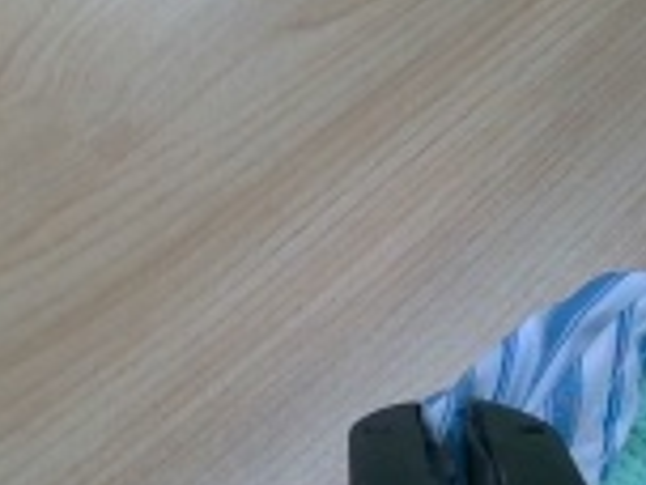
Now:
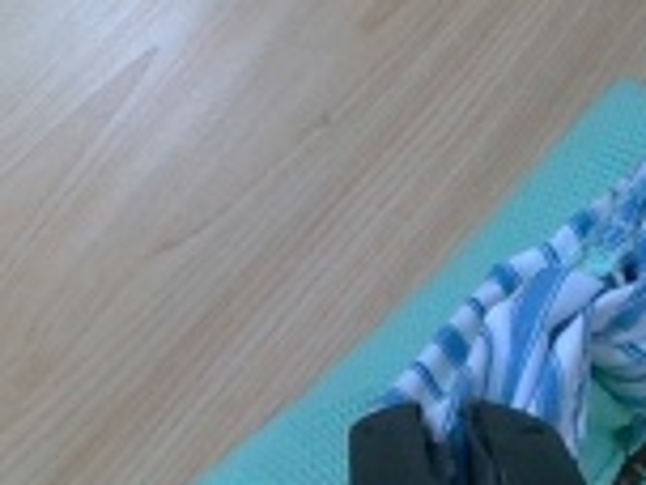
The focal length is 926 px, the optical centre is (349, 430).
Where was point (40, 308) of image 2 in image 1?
[134, 66]
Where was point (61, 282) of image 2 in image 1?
[164, 41]
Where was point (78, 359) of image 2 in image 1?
[178, 135]
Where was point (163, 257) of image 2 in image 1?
[295, 37]
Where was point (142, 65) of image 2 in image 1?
out of view
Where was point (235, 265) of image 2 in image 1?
[384, 64]
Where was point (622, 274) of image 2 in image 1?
moved
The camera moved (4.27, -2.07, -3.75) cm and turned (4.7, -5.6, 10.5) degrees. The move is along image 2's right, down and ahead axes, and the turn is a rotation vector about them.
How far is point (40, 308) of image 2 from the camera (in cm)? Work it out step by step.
Match in image 1: (134, 66)
Lens distortion: small
Corrected for the turn = (134, 66) rotated by (-4.7, 5.6, -10.5) degrees = (179, 192)
Disparity in x = 179 - 40 = 139 px
Pixels from centre = 179 - 349 = -170 px
Depth = (focal length * move right - pixels from centre * move ahead) / disparity = (926 * 4.27 - (-170) * (-3.75)) / 139 = (3954.02 - 637.5) / 139 = 3316.52 / 139 = 23.9 cm
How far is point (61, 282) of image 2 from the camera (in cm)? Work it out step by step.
Match in image 1: (164, 41)
Lens distortion: small
Corrected for the turn = (164, 41) rotated by (-4.7, 5.6, -10.5) degrees = (203, 163)
Disparity in x = 203 - 61 = 142 px
Pixels from centre = 203 - 349 = -146 px
Depth = (focal length * move right - pixels from centre * move ahead) / disparity = (926 * 4.27 - (-146) * (-3.75)) / 142 = (3954.02 - 547.5) / 142 = 3406.52 / 142 = 24.0 cm
